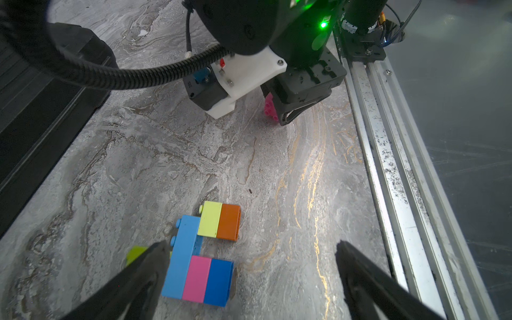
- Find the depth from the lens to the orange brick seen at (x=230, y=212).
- 0.183 m
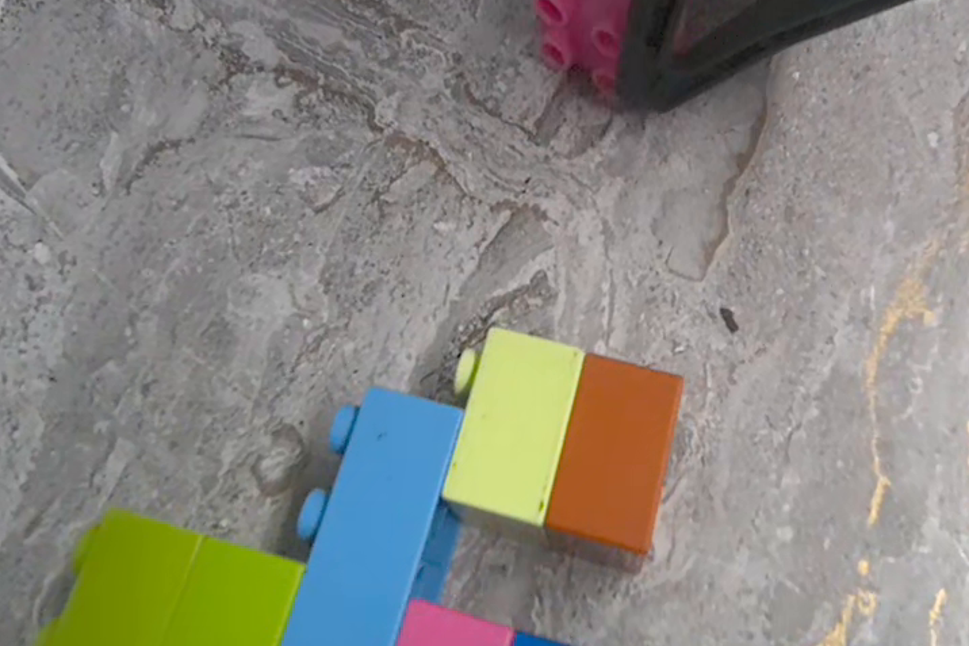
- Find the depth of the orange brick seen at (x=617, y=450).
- 0.165 m
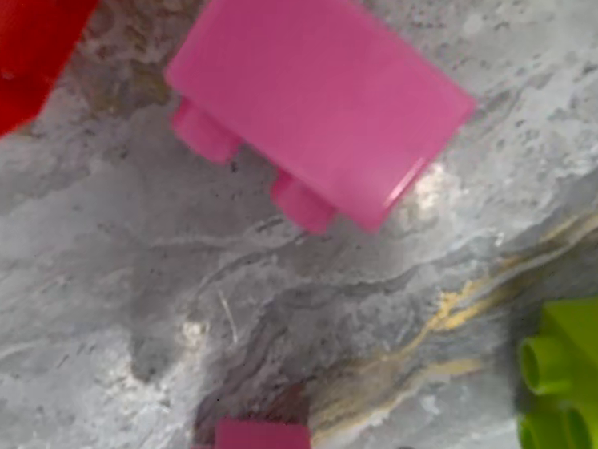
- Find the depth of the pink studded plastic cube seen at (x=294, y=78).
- 0.062 m
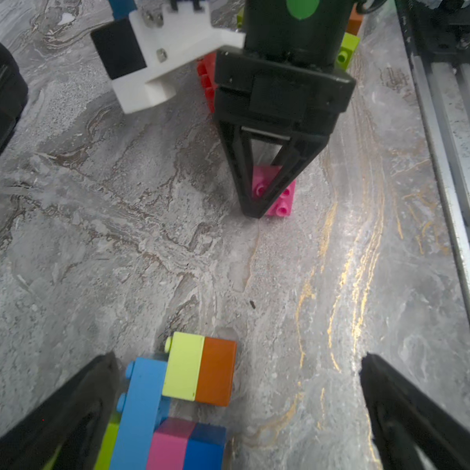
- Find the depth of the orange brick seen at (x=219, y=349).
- 0.155 m
